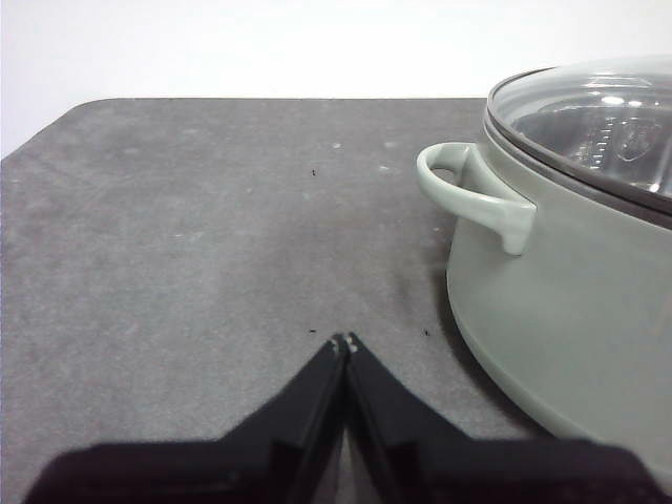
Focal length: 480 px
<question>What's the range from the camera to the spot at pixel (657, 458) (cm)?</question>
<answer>About 19.1 cm.</answer>
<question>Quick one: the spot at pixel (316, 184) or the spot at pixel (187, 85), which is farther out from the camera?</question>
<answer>That's the spot at pixel (187, 85).</answer>
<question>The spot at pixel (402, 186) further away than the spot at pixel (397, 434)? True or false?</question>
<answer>True.</answer>
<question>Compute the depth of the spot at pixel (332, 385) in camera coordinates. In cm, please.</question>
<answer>The depth is 10.1 cm.</answer>
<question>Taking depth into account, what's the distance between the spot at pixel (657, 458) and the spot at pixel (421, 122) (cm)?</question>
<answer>That's roughly 52.5 cm.</answer>
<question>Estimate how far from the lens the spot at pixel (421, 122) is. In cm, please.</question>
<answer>64.7 cm, roughly.</answer>
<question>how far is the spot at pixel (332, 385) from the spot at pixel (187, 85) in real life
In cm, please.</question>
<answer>Around 71.6 cm.</answer>
